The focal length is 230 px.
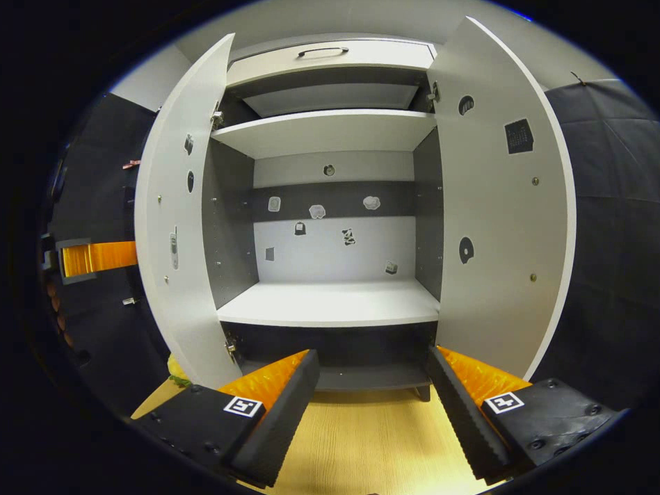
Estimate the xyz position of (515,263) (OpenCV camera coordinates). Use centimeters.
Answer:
(18.0, 1.7, 16.1)

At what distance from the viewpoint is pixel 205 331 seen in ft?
1.227

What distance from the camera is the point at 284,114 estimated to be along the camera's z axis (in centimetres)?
63.1

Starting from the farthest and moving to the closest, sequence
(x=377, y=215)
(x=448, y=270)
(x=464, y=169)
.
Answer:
(x=377, y=215) > (x=448, y=270) > (x=464, y=169)

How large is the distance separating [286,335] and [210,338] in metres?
0.298

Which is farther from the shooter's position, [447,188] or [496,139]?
[447,188]

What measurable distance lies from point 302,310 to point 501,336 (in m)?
0.373

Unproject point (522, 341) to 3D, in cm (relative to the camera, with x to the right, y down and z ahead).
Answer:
(17.9, 10.4, 13.3)

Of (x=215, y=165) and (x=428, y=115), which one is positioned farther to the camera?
(x=215, y=165)

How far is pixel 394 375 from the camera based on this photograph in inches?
16.66

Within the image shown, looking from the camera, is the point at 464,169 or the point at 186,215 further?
the point at 186,215

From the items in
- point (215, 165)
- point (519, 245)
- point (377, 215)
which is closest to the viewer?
point (519, 245)

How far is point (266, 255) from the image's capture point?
67.5 cm

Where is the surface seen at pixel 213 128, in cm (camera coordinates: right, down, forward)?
(-29.9, -32.1, 41.0)

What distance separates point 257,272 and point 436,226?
1.761 feet

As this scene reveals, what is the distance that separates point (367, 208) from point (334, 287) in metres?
0.271

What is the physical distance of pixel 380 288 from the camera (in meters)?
0.562

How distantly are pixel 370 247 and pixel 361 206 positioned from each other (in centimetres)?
13.8

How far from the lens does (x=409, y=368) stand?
1.432 ft

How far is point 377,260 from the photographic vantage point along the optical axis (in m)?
0.640

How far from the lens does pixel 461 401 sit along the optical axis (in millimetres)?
66

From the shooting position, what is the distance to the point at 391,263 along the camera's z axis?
0.637 m

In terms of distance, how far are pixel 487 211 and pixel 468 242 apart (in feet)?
0.223
